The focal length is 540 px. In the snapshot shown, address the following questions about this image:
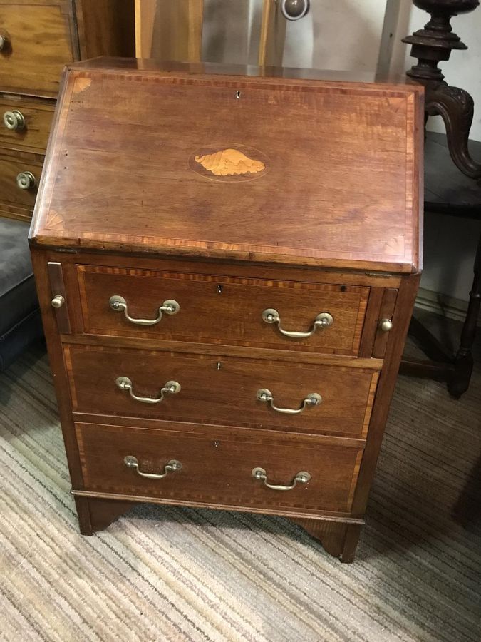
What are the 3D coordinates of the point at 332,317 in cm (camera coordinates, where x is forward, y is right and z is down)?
(92, 16, -1)

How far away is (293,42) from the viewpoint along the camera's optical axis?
188cm

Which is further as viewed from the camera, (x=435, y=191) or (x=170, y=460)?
(x=435, y=191)

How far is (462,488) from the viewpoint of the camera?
150 centimetres

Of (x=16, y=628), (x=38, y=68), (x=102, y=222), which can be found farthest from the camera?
(x=38, y=68)

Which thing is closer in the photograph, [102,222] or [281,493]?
[102,222]

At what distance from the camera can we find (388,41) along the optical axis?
5.76 ft

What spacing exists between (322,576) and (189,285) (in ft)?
2.53

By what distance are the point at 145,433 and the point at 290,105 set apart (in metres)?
0.70

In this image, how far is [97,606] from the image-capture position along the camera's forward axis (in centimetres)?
117

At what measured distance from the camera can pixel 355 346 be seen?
96 cm

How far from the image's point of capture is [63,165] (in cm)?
94

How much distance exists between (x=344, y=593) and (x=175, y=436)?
53cm

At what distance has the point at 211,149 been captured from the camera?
37.3 inches

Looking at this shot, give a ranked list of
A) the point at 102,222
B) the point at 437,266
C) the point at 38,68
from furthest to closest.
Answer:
the point at 437,266 → the point at 38,68 → the point at 102,222

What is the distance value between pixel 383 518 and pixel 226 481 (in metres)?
0.48

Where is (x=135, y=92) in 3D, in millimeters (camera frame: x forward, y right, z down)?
(984, -190, -413)

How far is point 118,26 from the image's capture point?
4.56 ft

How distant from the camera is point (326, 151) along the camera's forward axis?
940mm

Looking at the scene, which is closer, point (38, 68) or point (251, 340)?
point (251, 340)

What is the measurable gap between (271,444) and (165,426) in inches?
8.6

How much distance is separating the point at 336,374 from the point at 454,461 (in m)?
0.79

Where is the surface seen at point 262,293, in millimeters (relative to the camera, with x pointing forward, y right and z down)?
(916, 37, -46)
